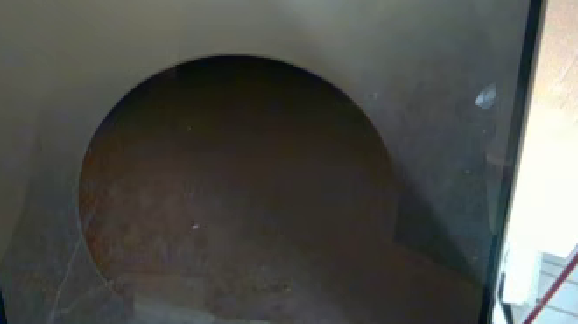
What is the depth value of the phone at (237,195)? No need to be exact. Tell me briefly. The depth is 3 in.
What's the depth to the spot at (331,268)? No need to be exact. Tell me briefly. 3 in, roughly.
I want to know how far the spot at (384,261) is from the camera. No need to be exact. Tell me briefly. Approximately 3 in.
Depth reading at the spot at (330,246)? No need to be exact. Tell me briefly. 3 in or so.
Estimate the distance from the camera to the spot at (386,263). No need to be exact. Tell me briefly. Maybe 3 in.
